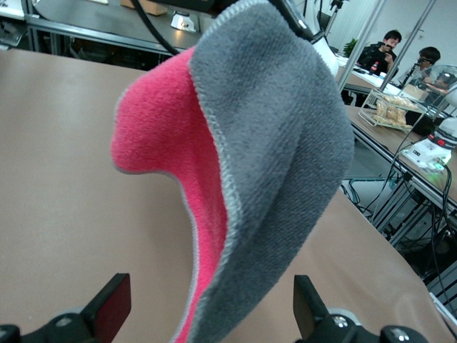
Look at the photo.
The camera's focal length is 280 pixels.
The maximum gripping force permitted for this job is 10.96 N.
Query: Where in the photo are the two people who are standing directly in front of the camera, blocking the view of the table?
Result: The two people are not in front of the camera; they are in the background at the upper right.
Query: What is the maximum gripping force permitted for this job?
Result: The maximum permitted gripping force is 10.96 N.
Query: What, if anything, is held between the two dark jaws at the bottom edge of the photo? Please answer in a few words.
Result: Nothing visible.
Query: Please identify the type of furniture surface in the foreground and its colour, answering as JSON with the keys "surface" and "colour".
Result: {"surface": "table", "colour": "brown"}
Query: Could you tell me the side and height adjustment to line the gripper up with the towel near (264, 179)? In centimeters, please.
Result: right 2.5, up 6.4
